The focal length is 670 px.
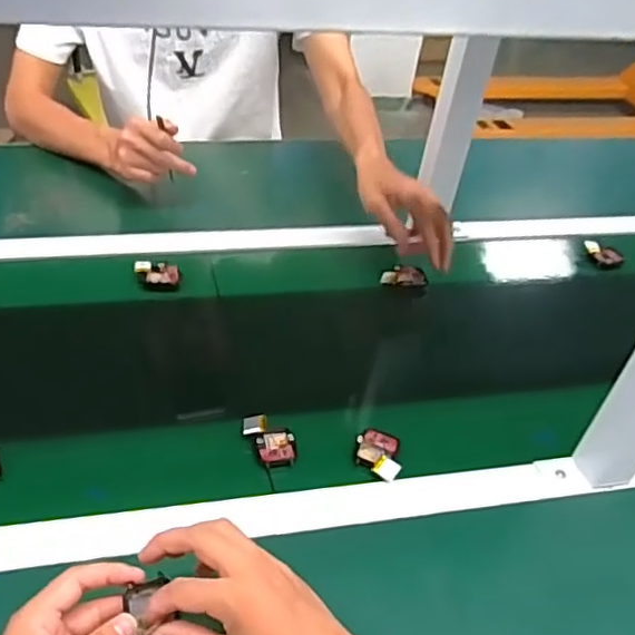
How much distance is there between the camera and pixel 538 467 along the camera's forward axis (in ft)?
2.03

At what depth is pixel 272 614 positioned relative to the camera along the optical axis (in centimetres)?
38.3

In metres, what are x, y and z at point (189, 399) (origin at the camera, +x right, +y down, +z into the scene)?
(-0.255, 0.165, 1.306)

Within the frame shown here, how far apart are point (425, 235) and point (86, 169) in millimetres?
497

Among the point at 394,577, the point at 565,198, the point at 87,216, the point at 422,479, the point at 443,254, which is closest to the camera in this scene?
the point at 394,577

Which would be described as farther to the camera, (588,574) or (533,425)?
(533,425)

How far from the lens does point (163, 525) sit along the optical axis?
1.746 ft

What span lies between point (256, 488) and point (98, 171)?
0.60 meters

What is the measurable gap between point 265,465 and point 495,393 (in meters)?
0.68

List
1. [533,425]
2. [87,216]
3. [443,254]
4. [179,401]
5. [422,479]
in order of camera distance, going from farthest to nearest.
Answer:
1. [179,401]
2. [533,425]
3. [87,216]
4. [443,254]
5. [422,479]

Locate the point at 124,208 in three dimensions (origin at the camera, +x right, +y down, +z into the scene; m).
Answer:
(-0.278, -0.152, 0.971)

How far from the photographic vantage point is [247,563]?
1.324 feet

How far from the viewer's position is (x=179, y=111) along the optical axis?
1.13 meters

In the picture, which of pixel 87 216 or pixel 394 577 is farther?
pixel 87 216

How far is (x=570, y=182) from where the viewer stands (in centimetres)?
209.7

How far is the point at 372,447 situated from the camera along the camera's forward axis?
2.008 feet

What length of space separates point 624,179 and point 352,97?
4.107ft

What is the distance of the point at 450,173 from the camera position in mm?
867

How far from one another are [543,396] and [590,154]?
45.32 inches

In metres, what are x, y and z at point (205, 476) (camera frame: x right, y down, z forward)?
(-0.100, 0.142, 0.578)

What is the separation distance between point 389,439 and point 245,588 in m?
0.26

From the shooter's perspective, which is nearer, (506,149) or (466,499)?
(466,499)

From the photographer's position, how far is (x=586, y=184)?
2059 millimetres
